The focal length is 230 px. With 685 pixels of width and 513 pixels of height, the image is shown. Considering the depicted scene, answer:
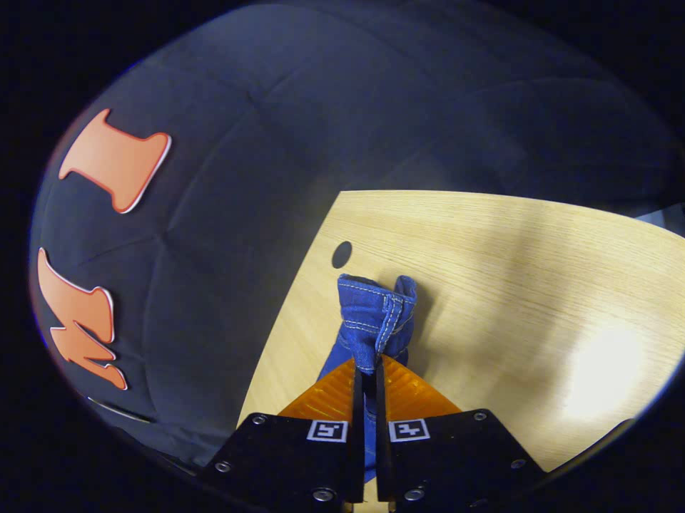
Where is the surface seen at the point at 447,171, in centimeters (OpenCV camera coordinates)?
(26.9, -25.9, 51.8)

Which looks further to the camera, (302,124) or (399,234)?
(302,124)

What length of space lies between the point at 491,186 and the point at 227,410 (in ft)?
3.657

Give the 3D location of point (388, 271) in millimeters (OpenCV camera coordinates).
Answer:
(62, 24, 303)

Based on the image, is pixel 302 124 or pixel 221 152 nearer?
pixel 221 152

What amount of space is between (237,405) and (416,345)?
67.0cm

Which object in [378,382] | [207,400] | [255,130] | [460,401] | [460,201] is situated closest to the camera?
[378,382]

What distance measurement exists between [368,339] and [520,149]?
0.682m

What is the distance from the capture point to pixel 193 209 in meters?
0.342

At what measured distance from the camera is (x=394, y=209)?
35.7cm

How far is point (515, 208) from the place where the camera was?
18.7cm

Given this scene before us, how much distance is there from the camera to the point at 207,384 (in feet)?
1.454

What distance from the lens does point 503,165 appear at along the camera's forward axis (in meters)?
0.475

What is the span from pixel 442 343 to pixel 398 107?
1.747ft

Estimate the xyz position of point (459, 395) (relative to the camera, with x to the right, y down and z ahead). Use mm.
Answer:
(102, 142, 149)

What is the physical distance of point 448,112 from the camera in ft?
1.322

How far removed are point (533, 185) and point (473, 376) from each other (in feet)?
2.235

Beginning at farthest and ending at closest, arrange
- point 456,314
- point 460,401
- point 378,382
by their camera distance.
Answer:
point 456,314 → point 460,401 → point 378,382

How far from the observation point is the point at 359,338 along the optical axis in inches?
5.56

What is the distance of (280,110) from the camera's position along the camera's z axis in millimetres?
359

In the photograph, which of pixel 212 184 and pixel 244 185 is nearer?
pixel 212 184

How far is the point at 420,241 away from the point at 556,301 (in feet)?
0.609

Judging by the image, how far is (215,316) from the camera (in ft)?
1.397
